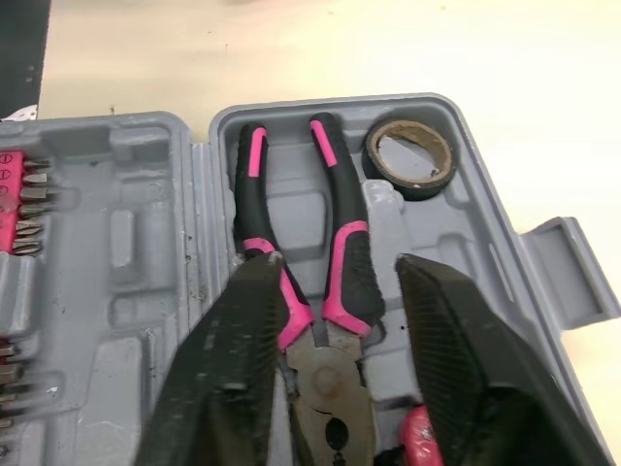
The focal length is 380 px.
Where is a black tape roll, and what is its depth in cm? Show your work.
Location: (414, 188)
Endpoints: (367, 134), (448, 181)
Size in pixels = √((448 − 367)² + (181 − 134)²) = 94 px
True size ≈ 4.2 cm
Distance from the camera = focal length × true size ÷ size in pixels = 380 × 4.2 ÷ 94 = 17.0 cm
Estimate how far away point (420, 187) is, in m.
0.16
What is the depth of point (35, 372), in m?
0.13
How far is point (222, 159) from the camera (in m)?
0.16
